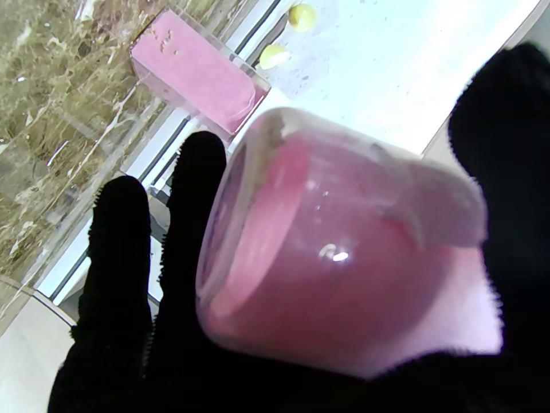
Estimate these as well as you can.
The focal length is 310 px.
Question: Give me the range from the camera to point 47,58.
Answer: 16.5 cm.

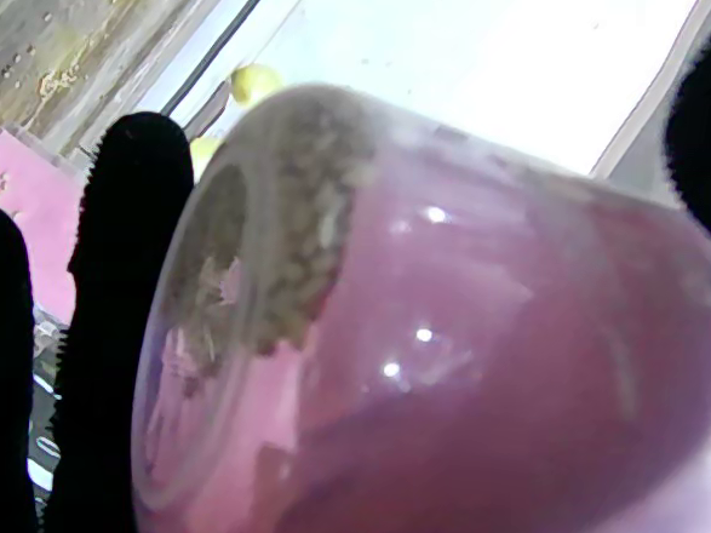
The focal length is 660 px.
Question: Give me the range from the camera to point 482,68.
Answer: 58.0 cm.

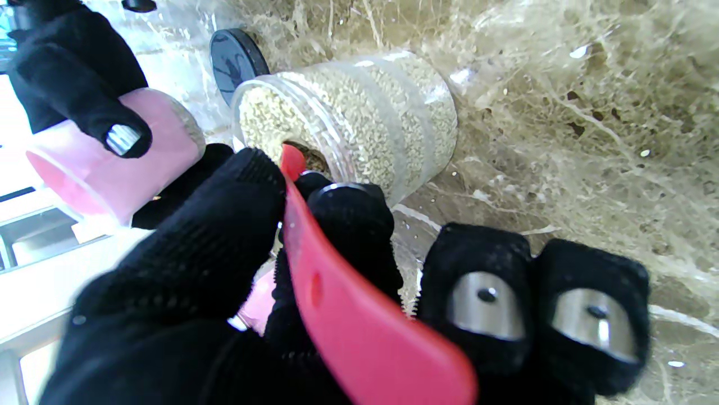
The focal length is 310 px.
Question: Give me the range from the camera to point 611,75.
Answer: 11.7 cm.

